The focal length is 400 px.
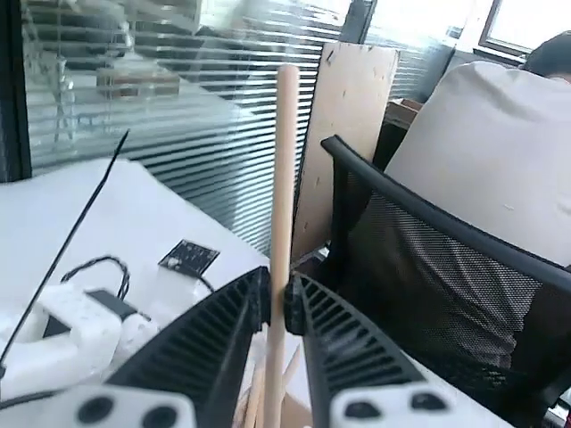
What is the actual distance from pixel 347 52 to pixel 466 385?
83.0cm

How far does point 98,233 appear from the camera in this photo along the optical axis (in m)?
0.561

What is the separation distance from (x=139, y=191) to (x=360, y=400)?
2.156ft

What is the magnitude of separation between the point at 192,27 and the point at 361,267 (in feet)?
1.889

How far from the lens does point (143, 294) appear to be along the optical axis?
0.488 meters

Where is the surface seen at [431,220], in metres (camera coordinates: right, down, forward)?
(0.169, 0.008, 0.502)

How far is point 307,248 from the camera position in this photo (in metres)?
1.360

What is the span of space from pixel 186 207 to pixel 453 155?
456mm

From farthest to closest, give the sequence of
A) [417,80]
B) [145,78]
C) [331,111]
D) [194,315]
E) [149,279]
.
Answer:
[417,80] → [331,111] → [145,78] → [149,279] → [194,315]

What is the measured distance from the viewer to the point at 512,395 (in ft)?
2.207

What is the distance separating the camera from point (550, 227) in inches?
24.56

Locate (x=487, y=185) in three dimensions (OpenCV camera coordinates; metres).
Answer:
(0.310, -0.047, 0.652)

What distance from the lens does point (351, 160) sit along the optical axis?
0.569m

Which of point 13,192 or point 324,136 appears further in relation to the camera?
point 324,136

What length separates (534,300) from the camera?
591 millimetres

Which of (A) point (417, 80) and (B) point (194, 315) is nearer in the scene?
(B) point (194, 315)

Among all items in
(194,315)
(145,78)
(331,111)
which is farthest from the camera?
(331,111)

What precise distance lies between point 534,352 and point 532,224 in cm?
19.9

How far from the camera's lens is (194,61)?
32.99 inches

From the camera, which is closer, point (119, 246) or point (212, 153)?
point (119, 246)

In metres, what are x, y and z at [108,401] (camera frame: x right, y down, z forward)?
(-0.034, 0.034, 0.073)

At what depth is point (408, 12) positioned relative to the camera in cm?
129.4

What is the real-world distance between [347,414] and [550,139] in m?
0.688
